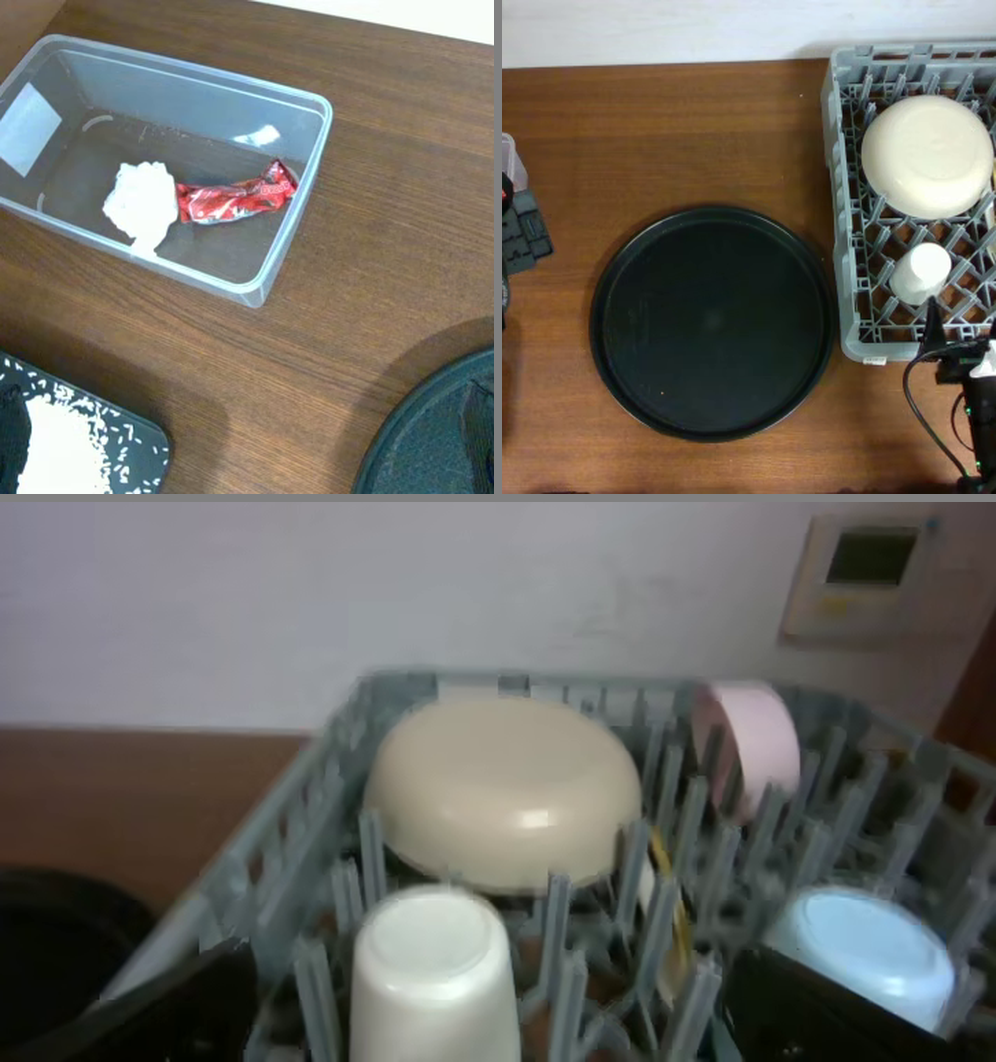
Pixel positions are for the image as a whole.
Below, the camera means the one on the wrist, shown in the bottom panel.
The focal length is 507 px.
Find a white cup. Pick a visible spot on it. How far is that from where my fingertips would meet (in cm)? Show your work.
Where the fingertips would meet: pixel (491, 965), depth: about 9.5 cm
White cup: pixel (432, 978), depth: about 17.1 cm
Forward = object depth - fingertip depth = 17.1 - 9.5 = 7.6 cm
Right of the fingertips: about -2.1 cm
Down from the fingertips: about 3.3 cm
Straight-line distance = sqrt(forward^2 + right^2 + down^2) = sqrt(7.6^2 + (-2.1)^2 + 3.3^2) = 8.5 cm
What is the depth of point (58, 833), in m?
0.42
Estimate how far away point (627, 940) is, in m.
0.32
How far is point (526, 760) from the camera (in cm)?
32.5
